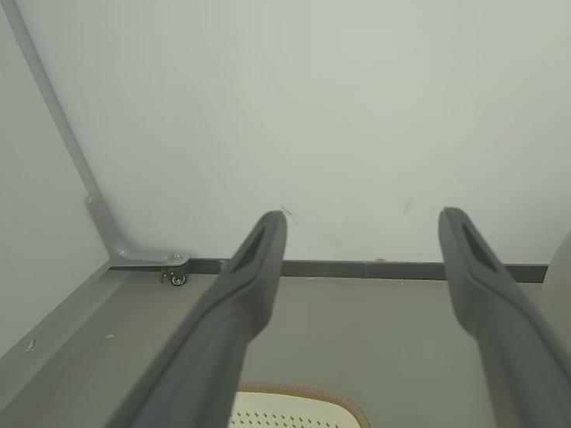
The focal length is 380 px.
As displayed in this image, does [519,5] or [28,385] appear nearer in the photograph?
[519,5]

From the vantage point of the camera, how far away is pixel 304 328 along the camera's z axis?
2.764 ft

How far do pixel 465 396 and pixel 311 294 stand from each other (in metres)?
0.421

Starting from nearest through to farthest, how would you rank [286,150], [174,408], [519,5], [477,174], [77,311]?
[174,408], [519,5], [477,174], [286,150], [77,311]

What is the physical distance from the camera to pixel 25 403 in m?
0.831

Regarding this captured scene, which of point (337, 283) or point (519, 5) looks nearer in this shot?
point (519, 5)

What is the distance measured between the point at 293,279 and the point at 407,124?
48.5cm

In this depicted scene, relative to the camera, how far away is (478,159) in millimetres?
709

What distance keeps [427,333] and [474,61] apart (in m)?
0.525

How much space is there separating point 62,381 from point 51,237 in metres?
0.325

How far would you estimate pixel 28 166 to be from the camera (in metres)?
0.926

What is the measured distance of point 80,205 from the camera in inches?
41.15

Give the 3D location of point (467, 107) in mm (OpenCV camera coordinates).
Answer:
(330, -195, 672)

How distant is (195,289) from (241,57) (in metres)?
0.586

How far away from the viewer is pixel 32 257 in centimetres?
91.6

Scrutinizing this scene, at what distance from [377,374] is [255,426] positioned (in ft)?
0.806

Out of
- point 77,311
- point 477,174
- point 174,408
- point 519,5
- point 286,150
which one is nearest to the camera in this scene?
point 174,408

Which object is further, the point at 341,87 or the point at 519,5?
the point at 341,87

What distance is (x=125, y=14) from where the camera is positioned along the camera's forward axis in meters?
0.822

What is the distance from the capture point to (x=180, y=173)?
97.5cm

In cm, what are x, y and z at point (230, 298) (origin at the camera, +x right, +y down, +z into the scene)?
(-1.2, 1.8, 8.5)

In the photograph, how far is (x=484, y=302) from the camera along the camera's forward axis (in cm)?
7.5

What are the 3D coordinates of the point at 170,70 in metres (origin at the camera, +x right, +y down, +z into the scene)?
(-0.230, -0.294, 0.848)
